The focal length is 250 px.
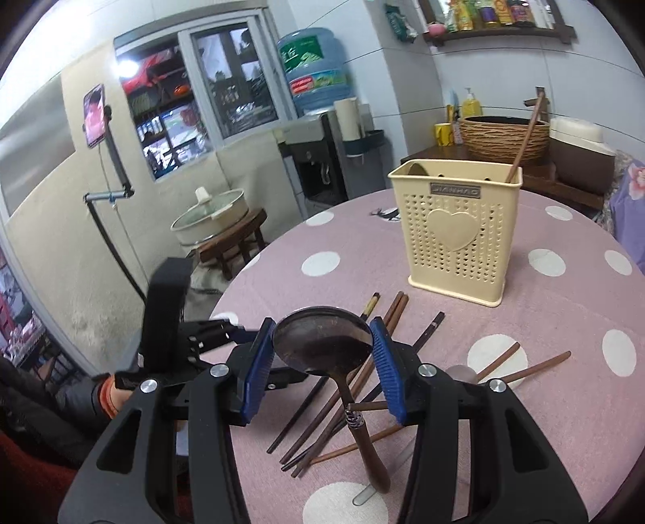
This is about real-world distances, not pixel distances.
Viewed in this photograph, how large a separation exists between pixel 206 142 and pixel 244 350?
1201 mm

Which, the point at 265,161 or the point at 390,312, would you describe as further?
the point at 265,161

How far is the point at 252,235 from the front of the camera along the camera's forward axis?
799 millimetres

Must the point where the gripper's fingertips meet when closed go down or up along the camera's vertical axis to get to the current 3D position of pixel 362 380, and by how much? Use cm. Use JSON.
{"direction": "down", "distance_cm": 8.4}

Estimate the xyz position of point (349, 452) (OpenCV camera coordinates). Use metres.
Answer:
(0.023, 0.168, 0.168)

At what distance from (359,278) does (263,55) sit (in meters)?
1.244

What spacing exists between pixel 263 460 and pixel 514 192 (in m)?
0.337

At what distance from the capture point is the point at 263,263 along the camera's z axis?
1.627 ft

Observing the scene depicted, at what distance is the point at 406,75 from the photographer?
31.40 inches

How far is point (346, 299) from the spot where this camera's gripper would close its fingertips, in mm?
215

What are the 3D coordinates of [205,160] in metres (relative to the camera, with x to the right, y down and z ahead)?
(-0.524, -0.444, 0.950)

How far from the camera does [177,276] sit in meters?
0.145

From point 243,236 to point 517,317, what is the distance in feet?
2.156

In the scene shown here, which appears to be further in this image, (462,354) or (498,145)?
(498,145)

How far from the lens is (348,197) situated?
3.421ft

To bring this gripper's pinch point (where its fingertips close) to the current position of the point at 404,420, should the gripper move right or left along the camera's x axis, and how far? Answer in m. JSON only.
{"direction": "right", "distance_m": 0.024}

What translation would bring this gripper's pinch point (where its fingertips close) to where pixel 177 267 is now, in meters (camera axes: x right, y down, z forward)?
(-0.103, -0.031, 0.022)

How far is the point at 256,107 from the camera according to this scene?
105.5 centimetres

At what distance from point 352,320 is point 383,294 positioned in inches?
8.86

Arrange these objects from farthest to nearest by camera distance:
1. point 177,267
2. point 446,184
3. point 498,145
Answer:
1. point 498,145
2. point 446,184
3. point 177,267

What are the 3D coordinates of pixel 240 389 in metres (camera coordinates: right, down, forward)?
(-0.027, 0.042, 0.069)

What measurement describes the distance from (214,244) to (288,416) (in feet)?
1.707

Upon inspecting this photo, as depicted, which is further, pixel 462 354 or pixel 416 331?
pixel 416 331

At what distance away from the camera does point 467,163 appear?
23.6cm

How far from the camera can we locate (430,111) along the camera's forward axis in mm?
936

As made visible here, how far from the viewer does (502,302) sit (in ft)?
0.806

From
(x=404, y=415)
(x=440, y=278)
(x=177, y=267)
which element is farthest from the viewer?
(x=440, y=278)
